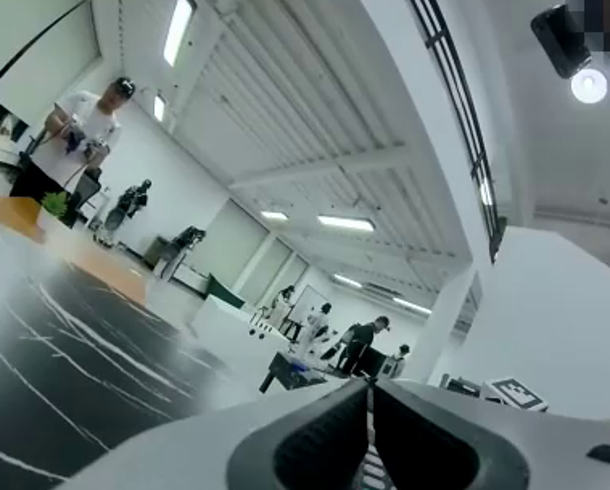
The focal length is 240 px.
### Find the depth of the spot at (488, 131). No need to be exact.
303 cm

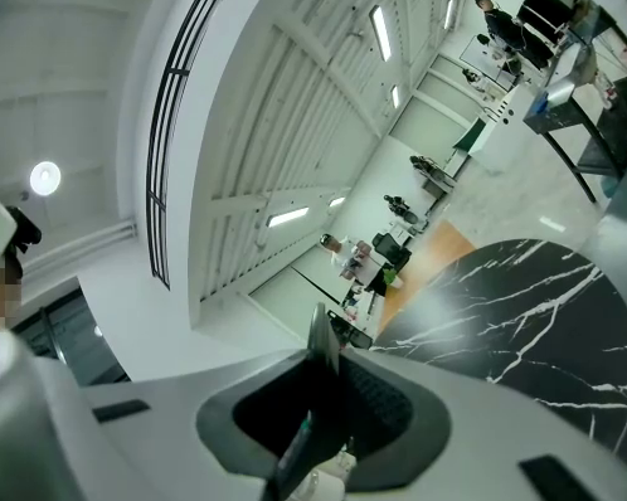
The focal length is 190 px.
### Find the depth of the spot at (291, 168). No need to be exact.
292 cm

